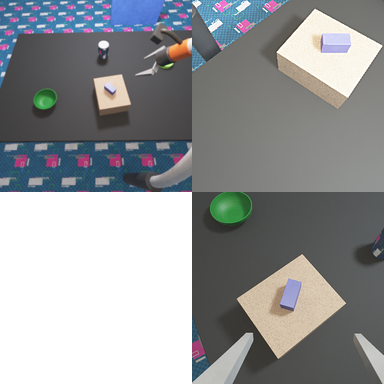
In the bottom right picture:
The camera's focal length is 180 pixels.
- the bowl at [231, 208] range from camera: 666 millimetres.
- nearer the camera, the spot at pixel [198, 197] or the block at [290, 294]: The block at [290, 294].
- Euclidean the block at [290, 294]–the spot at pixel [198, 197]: 569 millimetres.
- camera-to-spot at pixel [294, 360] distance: 483 millimetres.
